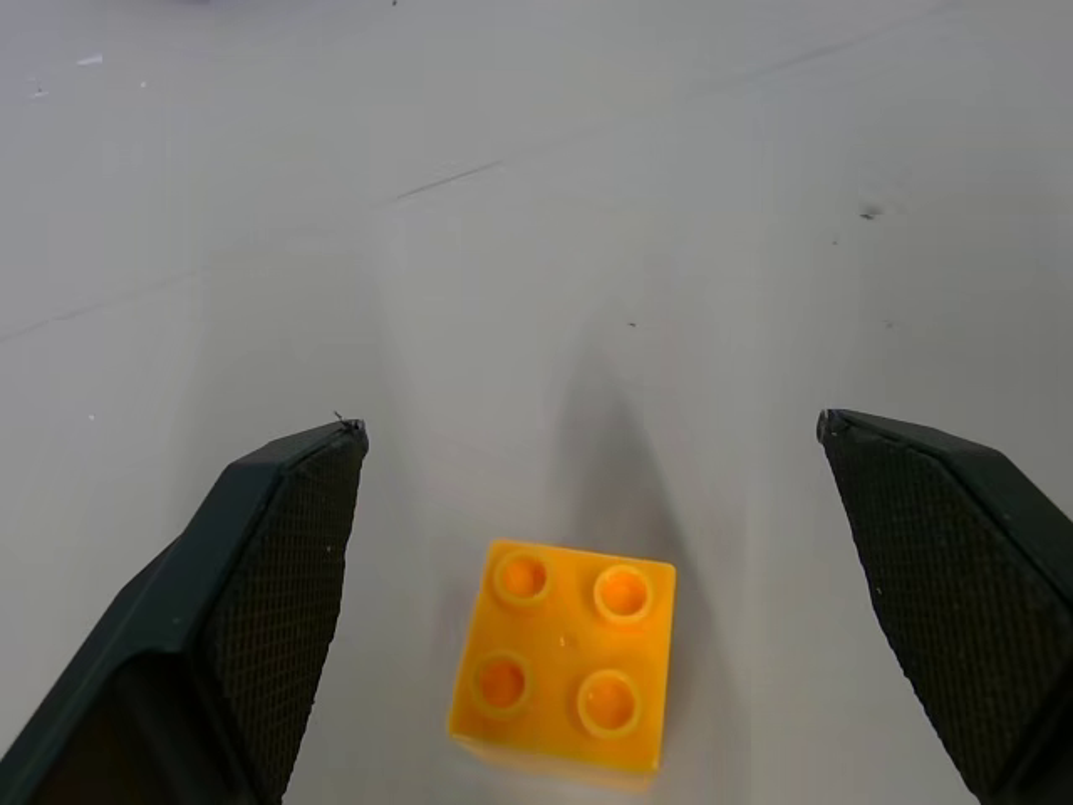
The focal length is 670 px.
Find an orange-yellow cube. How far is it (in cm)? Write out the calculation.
Position in the image: (567, 678)
Edges: (464, 642), (666, 678)
Span in the image = √((666 - 464)² + (678 - 642)²) = 205 px
True span ≈ 3.4 cm
Depth = focal length · true span / span in the image = 670 · 3.4 / 205 = 11.1 cm
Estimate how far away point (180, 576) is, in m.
0.06
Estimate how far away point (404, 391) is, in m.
0.19
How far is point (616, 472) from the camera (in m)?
0.17
